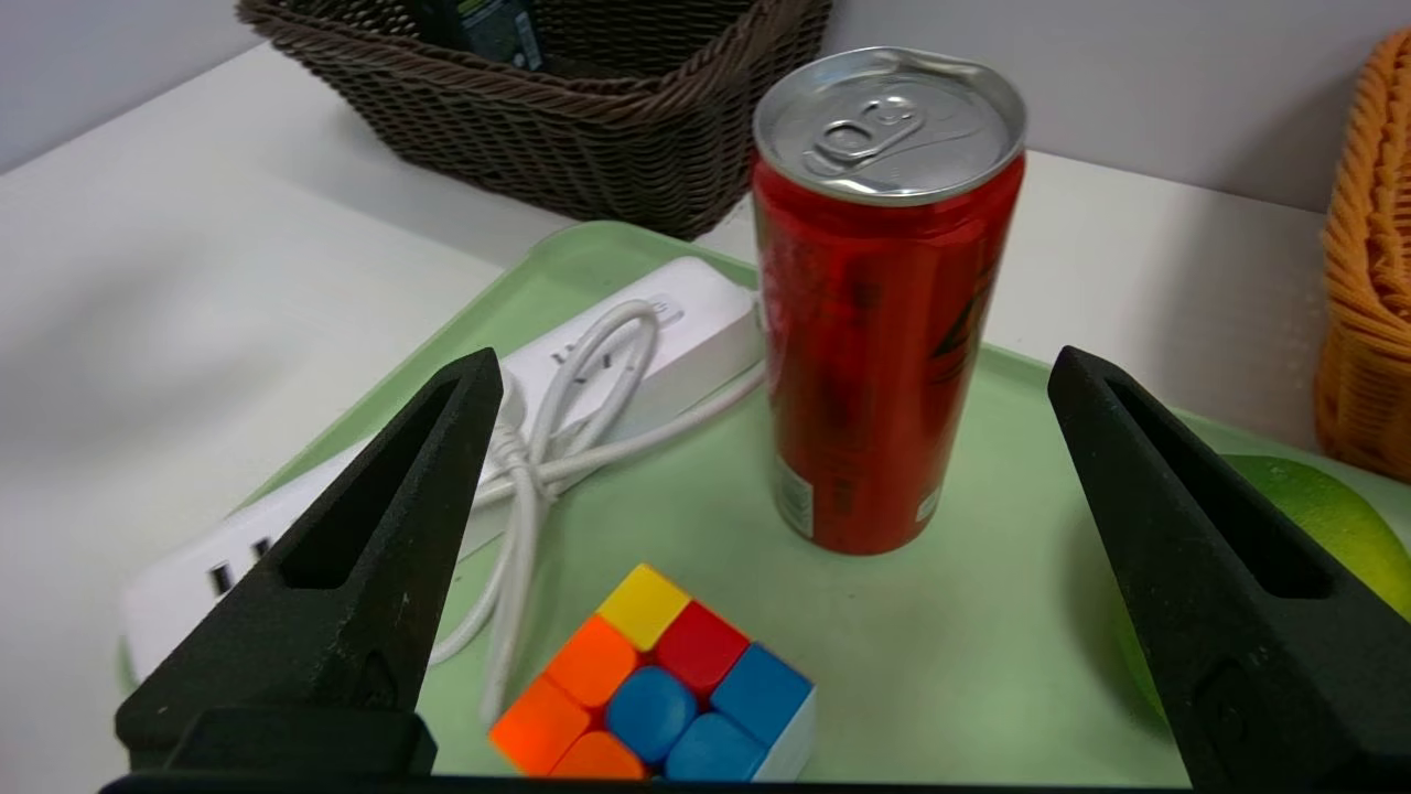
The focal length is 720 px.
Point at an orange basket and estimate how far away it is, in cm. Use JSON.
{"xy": [1379, 362], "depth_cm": 18.3}
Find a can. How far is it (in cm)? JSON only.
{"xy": [889, 125], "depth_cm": 14.4}
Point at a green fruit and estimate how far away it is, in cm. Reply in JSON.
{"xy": [1315, 500], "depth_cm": 17.5}
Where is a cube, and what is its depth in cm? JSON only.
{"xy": [664, 698], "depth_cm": 16.7}
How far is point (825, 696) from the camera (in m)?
0.217
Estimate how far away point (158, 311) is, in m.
0.379
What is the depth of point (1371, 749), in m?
0.060
